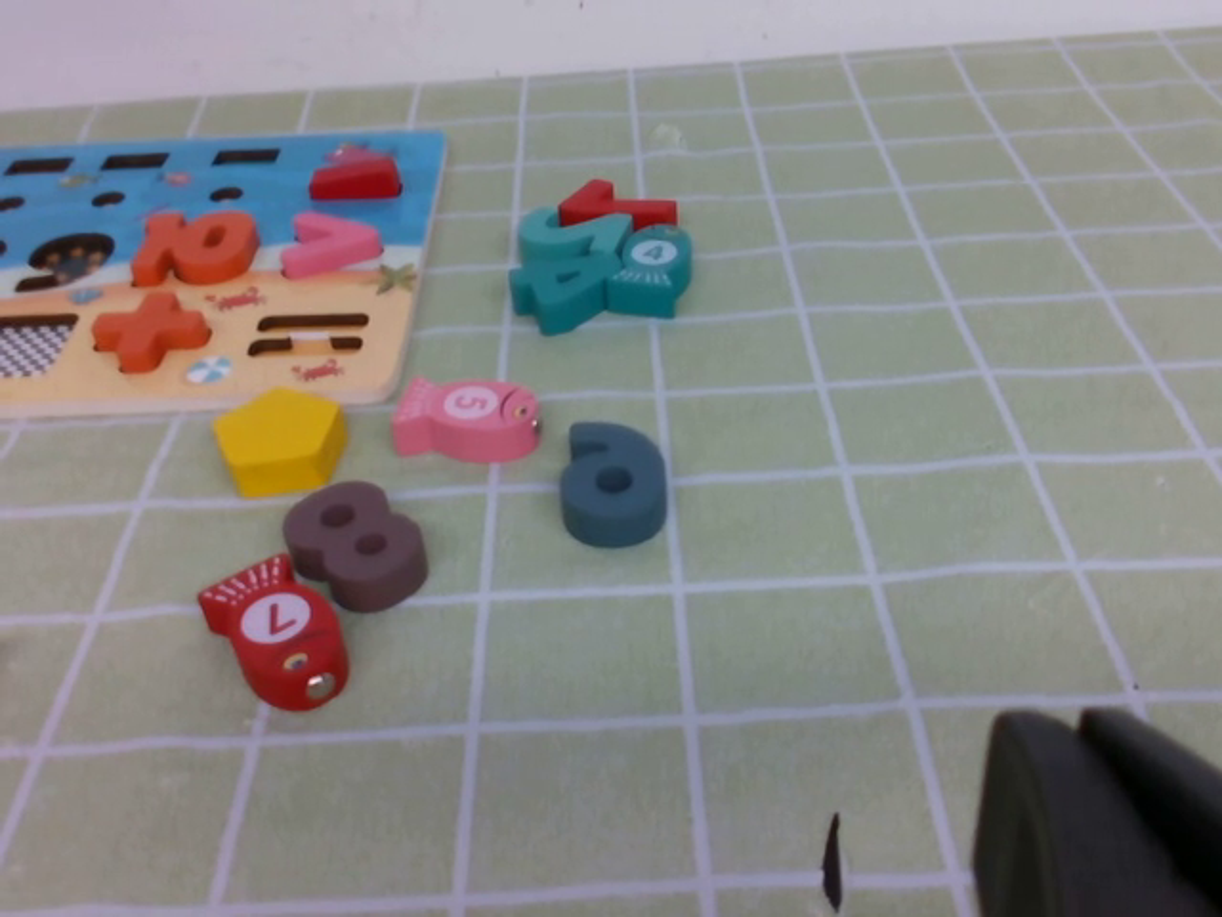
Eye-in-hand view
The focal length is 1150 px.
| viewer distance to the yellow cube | 0.377 m. |
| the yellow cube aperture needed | 0.041 m. |
